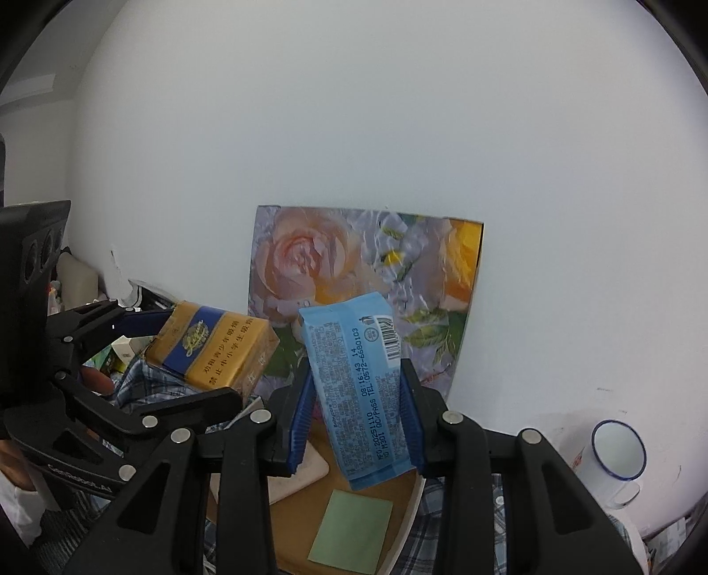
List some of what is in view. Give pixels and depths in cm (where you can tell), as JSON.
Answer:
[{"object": "white enamel mug", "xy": [615, 456]}, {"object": "light blue tissue packet", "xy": [359, 389], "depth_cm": 9.9}]

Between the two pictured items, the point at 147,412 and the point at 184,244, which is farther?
the point at 184,244

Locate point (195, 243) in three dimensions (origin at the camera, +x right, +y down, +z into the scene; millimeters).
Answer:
(-303, -100, 452)

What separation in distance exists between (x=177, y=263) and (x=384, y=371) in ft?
1.874

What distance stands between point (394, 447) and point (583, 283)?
28.8cm

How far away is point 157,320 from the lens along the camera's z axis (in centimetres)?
15.9

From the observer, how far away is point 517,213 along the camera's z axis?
0.240 meters

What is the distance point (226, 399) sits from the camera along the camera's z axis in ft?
0.358

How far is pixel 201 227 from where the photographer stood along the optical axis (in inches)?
17.03

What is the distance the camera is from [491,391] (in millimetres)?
316

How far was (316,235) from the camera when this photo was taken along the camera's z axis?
31.4 cm

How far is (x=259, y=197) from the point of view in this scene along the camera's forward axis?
359mm

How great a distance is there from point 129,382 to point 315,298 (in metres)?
0.339

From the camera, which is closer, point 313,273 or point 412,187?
point 412,187

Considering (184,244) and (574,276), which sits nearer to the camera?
(574,276)

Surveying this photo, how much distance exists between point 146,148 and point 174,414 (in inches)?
28.17

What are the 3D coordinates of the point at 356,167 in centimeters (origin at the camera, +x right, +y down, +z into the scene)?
(0.4, -14.9, 29.4)

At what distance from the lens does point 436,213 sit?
27.5 centimetres
